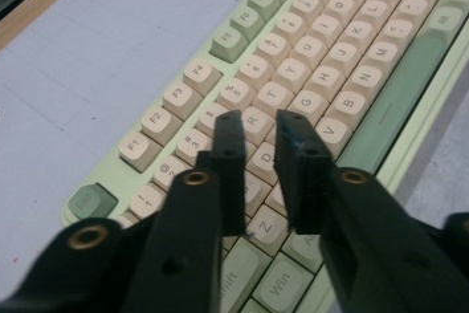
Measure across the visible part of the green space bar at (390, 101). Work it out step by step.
Real span ≈ 1.7 cm
Endpoints: (379, 95), (410, 114)
Span in the image = √((410 - 379)² + (114 - 95)²) = 36 px
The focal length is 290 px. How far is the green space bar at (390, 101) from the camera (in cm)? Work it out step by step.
Depth = focal length · real span / span in the image = 290 · 1.7 / 36 = 13.7 cm
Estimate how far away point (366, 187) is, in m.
0.074
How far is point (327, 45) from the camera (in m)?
0.169
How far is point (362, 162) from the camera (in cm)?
13.5
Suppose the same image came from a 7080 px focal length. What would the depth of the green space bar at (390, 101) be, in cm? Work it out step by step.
Depth = focal length · real span / span in the image = 7080 · 1.7 / 36 = 334.3 cm
